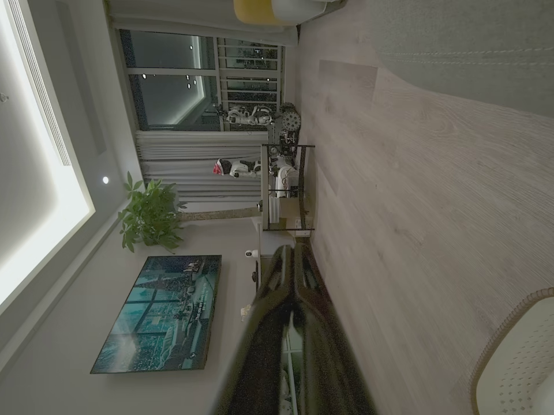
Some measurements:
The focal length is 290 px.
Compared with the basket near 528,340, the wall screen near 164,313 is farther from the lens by 1.98 metres.
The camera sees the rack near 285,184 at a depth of 3.13 metres.
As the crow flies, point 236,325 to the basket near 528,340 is 2.15 metres.
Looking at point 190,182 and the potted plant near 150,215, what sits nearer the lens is the potted plant near 150,215.
